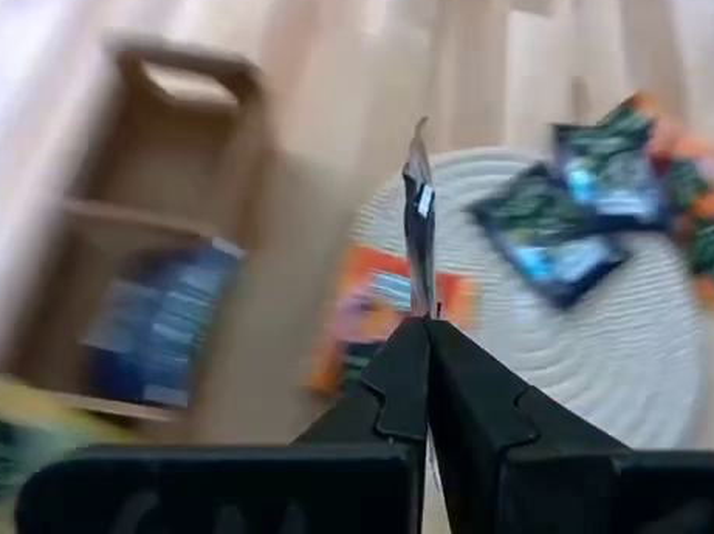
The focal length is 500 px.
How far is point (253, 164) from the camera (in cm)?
24.7
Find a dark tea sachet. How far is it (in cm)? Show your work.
Pixel: (538, 225)
Opposite edges: (505, 186), (594, 287)
Size in pixels = √((594 - 505)² + (287 - 186)²) = 135 px
Physical size ≈ 7.4 cm
Distance from the camera = focal length × physical size / size in pixels = 500 × 7.4 / 135 = 27.4 cm
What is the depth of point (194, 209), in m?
0.258
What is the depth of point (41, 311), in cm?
22.0
